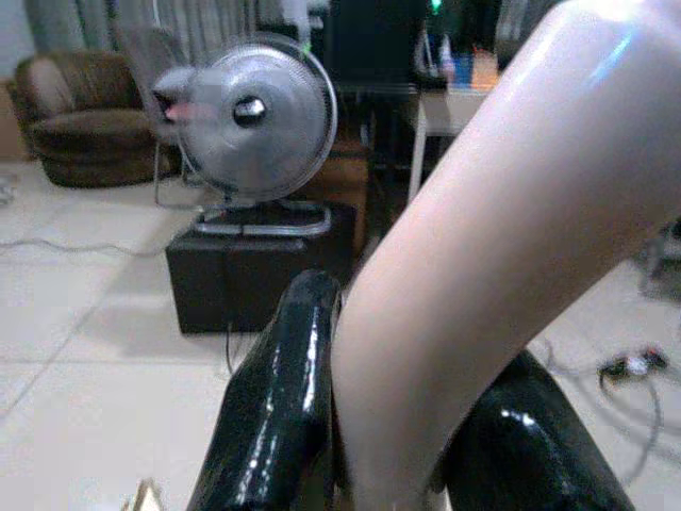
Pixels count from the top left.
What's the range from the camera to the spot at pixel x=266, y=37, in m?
Around 1.064 m
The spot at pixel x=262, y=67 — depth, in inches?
Around 41.5 in
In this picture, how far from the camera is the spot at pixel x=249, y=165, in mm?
Around 1081 mm
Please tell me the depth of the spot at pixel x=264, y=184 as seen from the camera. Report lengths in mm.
Around 1091 mm
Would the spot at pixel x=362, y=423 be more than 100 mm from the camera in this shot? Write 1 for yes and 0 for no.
0
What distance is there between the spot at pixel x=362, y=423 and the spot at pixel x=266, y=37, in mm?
Around 1162 mm
